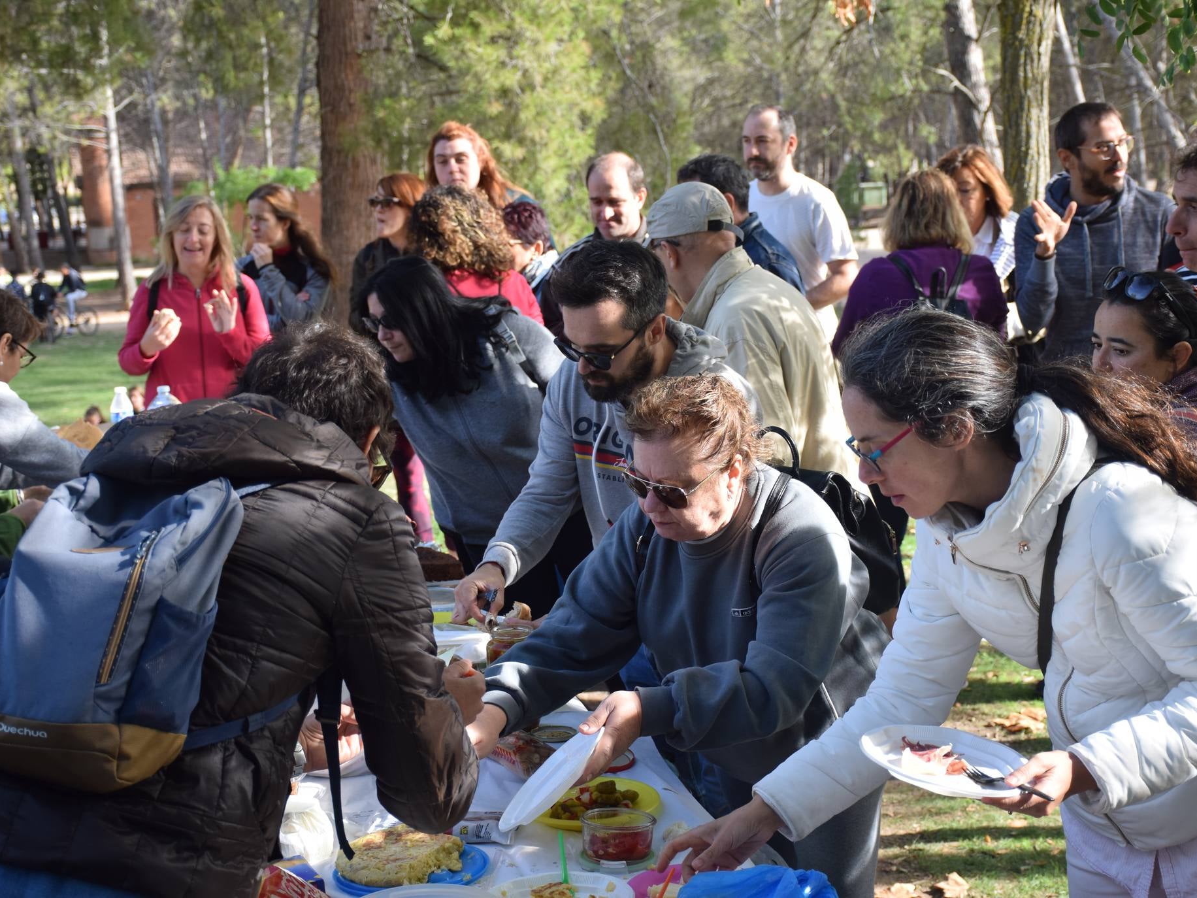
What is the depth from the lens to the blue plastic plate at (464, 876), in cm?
219.9
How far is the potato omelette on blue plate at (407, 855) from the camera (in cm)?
220.9
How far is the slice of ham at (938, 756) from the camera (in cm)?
185.8
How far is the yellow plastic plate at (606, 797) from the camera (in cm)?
246.5
